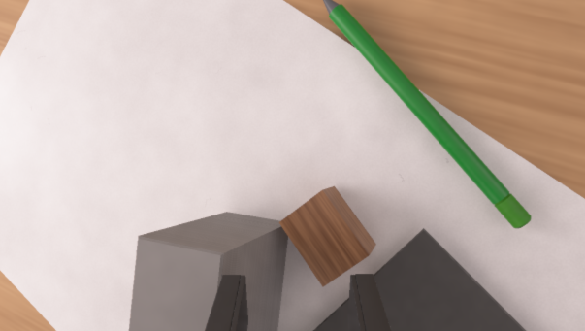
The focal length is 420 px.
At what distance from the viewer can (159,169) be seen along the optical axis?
24.4cm

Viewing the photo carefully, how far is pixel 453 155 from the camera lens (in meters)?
0.186

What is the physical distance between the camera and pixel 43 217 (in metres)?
0.272

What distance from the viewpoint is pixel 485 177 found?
0.181 metres

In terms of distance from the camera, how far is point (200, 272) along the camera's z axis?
153 mm

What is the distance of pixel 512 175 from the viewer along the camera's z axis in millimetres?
185

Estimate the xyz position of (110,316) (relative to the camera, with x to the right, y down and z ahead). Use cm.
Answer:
(-10.9, 9.0, 25.7)

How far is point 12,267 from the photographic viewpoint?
28.1 cm

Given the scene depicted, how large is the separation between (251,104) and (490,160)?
122 mm

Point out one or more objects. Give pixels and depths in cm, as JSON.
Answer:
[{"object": "block", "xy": [328, 235], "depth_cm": 18.8}, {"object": "pen", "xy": [428, 115], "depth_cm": 18.8}, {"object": "box", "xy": [189, 290], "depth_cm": 15.5}]

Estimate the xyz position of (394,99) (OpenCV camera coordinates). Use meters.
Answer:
(0.050, -0.032, 0.201)

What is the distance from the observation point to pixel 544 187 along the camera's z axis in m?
0.181
